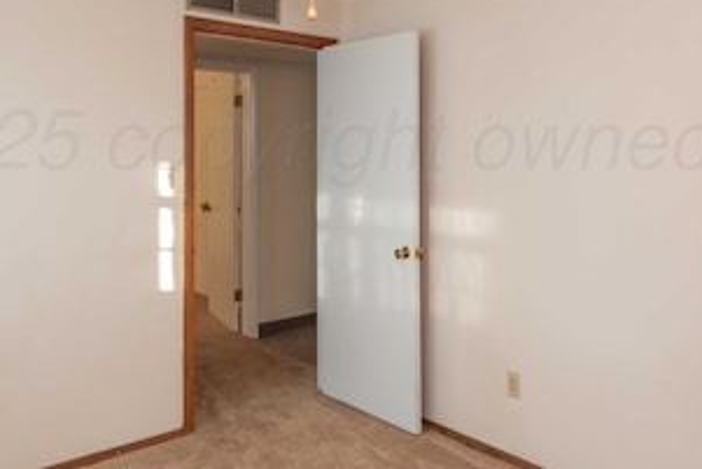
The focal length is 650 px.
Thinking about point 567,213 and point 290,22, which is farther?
point 290,22

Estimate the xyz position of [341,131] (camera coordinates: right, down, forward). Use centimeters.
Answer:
(-4, -62, 378)

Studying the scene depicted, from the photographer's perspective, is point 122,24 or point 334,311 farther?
point 334,311

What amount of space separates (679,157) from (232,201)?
12.8 feet

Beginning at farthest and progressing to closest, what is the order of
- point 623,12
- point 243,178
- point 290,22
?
point 243,178 → point 290,22 → point 623,12

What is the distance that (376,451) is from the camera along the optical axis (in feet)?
10.9

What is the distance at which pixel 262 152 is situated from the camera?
535 centimetres

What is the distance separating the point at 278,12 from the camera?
3606mm

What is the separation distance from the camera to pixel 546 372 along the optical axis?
117 inches

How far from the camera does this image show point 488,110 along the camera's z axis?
308 cm

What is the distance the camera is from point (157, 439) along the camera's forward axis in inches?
140

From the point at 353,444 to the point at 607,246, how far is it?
1.62 metres

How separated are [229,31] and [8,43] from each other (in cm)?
104

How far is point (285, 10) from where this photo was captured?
364 centimetres

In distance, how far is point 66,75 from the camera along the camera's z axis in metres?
3.09

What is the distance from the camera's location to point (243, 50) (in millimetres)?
4605

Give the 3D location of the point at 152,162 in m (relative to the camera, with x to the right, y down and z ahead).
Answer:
(-0.97, -0.39, 3.38)

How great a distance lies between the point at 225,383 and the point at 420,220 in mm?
1752

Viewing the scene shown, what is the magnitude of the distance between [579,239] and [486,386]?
0.94 metres

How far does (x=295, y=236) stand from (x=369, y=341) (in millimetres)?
2036

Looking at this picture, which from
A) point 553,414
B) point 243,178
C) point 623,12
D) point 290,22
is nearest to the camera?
point 623,12

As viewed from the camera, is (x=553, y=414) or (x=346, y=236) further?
(x=346, y=236)

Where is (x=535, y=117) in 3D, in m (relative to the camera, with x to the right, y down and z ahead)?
(0.86, -0.54, 2.86)
